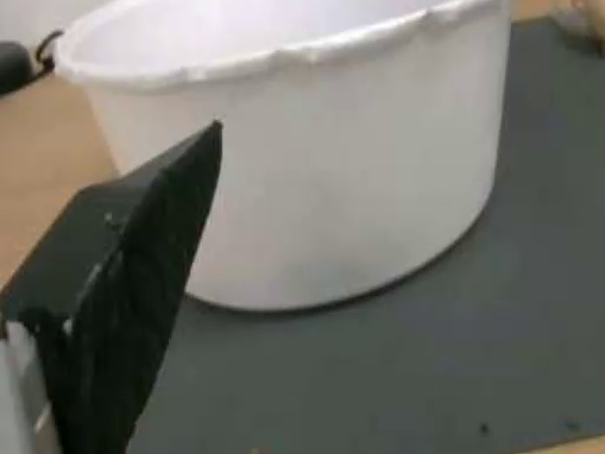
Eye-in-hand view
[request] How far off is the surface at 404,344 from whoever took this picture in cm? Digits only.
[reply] 22.8
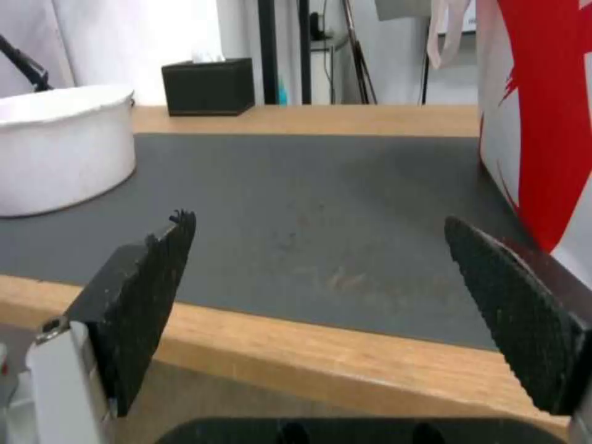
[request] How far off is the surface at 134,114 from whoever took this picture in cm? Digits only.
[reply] 84.4
